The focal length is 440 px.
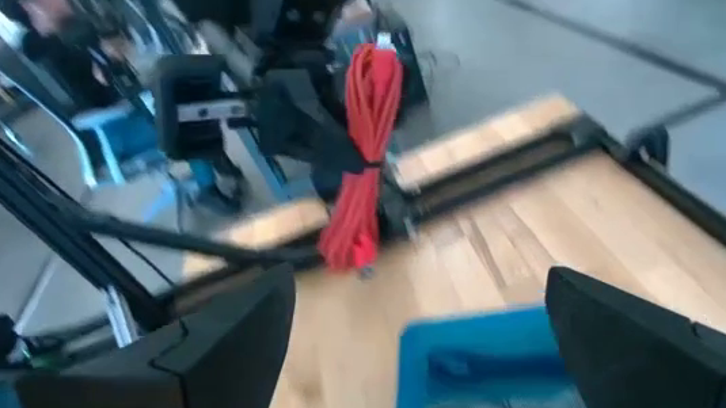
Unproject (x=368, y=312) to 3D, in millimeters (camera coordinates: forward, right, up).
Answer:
(575, 8, -142)

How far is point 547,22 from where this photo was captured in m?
3.016

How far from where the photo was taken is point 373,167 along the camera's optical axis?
0.256 metres

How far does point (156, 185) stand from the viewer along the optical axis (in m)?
2.860

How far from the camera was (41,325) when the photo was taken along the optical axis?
2.344 meters

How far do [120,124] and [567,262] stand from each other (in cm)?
229.6

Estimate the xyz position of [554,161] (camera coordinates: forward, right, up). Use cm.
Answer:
(65.0, 28.9, 6.3)

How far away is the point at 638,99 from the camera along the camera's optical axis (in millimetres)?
2049

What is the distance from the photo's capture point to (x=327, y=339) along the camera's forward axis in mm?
567

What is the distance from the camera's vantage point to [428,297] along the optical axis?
55.9 cm

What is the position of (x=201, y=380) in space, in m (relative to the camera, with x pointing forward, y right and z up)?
(0.064, -0.023, -0.025)

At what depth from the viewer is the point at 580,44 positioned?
2.632 m

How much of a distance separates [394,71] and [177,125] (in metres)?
0.134

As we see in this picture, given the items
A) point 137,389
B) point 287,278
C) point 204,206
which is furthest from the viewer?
point 204,206

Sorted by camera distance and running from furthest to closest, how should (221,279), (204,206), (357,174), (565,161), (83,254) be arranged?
1. (204,206)
2. (221,279)
3. (565,161)
4. (83,254)
5. (357,174)

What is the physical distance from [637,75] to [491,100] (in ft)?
2.422

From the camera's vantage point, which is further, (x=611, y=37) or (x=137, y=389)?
(x=611, y=37)

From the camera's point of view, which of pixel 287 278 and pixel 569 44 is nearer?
pixel 287 278

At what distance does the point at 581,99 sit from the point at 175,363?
2506mm

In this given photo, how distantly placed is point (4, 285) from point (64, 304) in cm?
71.4

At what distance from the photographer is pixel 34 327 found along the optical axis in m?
2.353

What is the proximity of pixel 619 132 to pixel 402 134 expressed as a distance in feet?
3.670

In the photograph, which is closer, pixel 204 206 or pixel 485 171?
pixel 485 171
